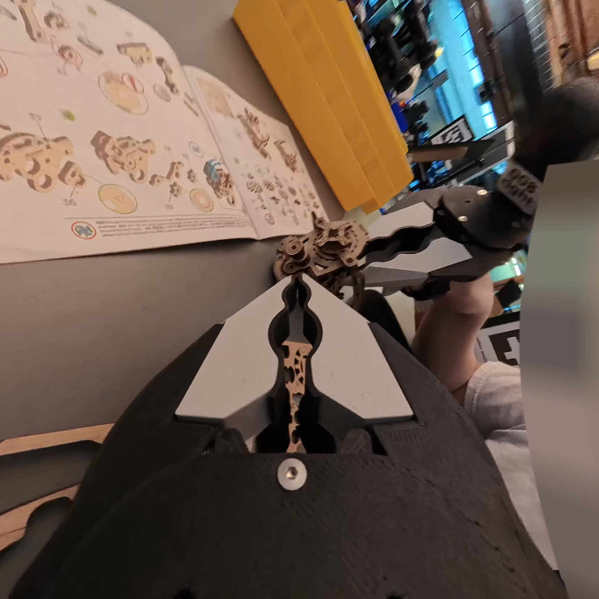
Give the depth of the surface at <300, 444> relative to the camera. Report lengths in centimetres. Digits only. 15.8
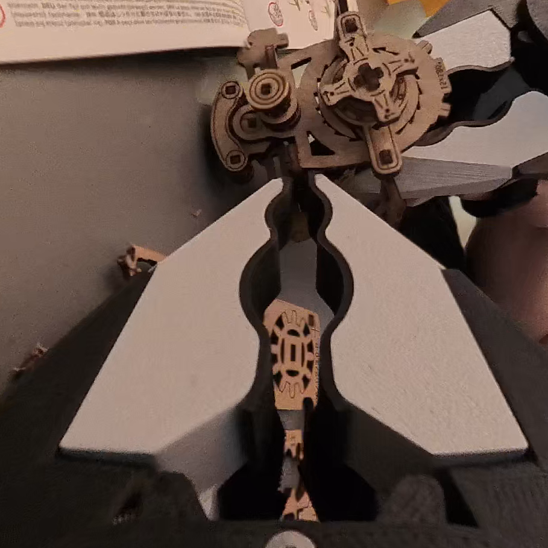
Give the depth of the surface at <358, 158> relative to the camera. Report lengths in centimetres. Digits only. 14.6
